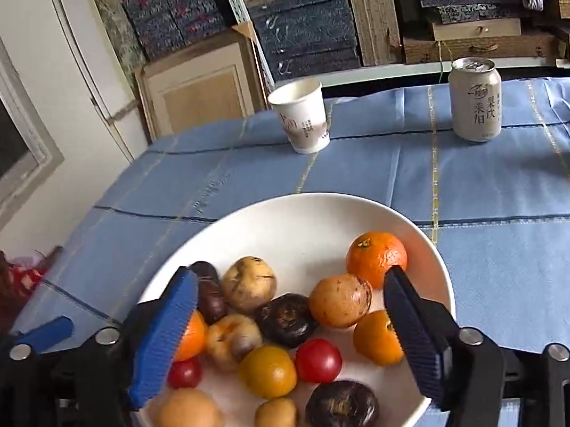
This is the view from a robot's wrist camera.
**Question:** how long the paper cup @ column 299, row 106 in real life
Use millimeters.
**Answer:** 102 mm.

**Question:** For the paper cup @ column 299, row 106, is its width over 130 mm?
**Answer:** No.

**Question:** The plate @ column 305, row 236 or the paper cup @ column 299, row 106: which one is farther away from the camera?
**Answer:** The paper cup.

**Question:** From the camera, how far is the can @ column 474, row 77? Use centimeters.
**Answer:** 30.3 cm.

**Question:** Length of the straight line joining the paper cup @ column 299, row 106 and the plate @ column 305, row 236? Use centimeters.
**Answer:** 17.2 cm.

